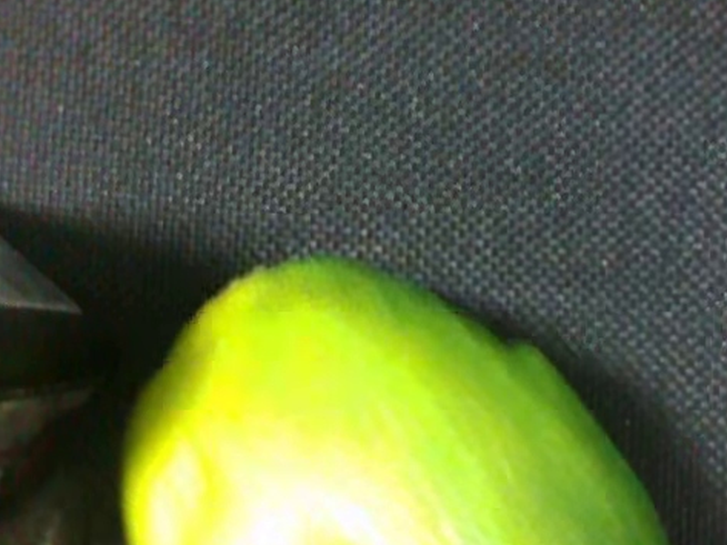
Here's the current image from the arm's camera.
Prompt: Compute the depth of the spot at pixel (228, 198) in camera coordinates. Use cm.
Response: Roughly 15.5 centimeters from the viewpoint.

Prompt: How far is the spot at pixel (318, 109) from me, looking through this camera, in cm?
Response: I'd estimate 15.6 centimeters.

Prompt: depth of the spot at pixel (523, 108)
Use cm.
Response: Roughly 15.5 centimeters.

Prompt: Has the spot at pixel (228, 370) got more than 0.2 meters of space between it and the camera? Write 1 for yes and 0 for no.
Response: 0

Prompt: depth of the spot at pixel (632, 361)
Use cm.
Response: Approximately 15.2 centimeters.

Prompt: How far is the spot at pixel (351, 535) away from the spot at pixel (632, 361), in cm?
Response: 7.1 centimeters

